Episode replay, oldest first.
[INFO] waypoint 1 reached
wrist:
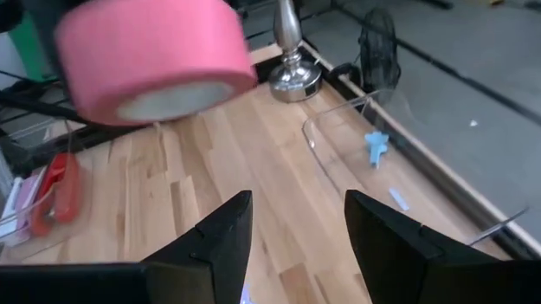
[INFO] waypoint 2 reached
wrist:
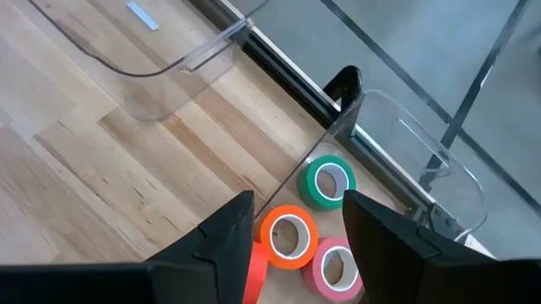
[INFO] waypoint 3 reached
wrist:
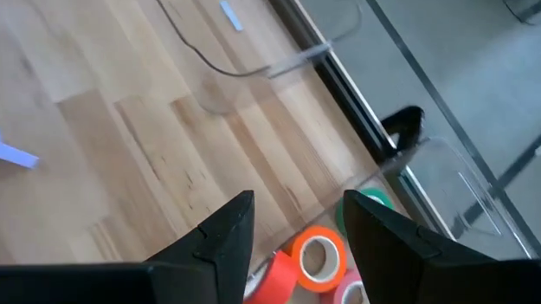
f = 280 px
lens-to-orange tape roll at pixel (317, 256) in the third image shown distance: 29.8 centimetres
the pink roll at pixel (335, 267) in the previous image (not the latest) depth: 29.8 centimetres
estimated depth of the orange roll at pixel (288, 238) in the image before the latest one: 29.7 centimetres
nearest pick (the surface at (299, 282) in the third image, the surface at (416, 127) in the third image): the surface at (299, 282) in the third image
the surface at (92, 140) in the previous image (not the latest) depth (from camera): 27.2 centimetres
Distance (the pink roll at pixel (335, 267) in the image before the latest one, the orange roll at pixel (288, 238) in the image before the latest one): 6.0 centimetres
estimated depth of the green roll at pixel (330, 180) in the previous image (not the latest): 32.0 centimetres
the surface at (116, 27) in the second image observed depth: 31.5 centimetres
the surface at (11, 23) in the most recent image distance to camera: 27.1 centimetres
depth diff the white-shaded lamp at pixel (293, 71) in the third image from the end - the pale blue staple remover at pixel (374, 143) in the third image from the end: 19.4 centimetres
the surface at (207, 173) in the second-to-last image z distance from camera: 29.7 centimetres
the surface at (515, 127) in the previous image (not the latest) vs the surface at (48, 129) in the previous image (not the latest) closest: the surface at (48, 129) in the previous image (not the latest)
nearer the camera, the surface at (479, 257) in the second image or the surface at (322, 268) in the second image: the surface at (479, 257) in the second image
